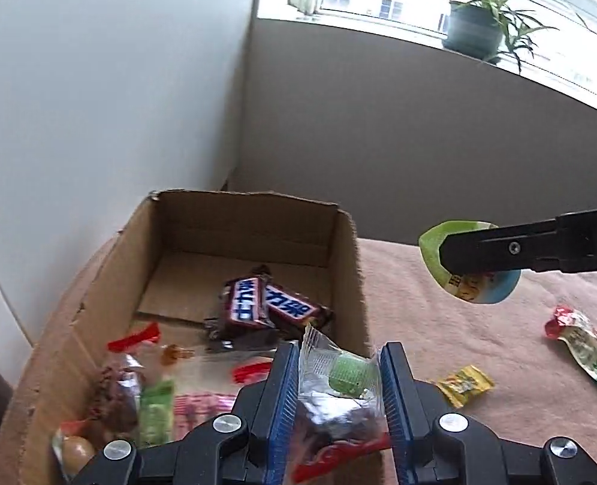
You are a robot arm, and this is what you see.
The point at [200, 262] sits 31.6 cm from the camera.
The point at [101, 100] appears at a camera distance of 26.3 cm.
Measured from the camera, the closer of the point at [327, 286] and the point at [279, 36] is the point at [327, 286].
distance from the point at [482, 282] to the point at [587, 255] is roughly 6.7 cm
